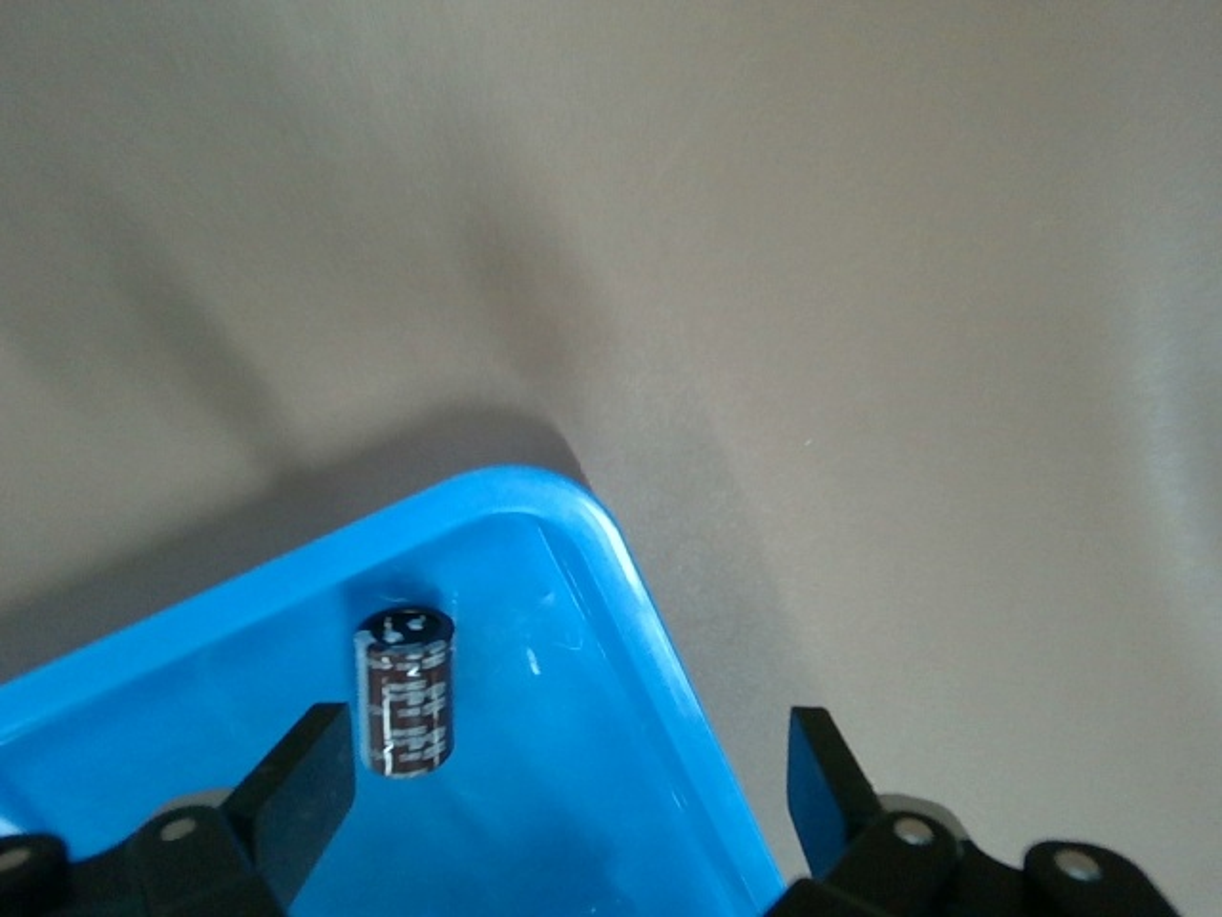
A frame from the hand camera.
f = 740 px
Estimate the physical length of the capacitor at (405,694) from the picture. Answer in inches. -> About 2.1 in.
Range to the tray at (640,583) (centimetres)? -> The camera is 22.6 cm from the tray at (640,583).
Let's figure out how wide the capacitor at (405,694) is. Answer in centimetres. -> About 2.8 cm across.
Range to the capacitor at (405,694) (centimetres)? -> The depth is 22.6 cm.
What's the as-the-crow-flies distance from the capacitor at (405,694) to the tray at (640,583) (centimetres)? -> approx 7.9 cm
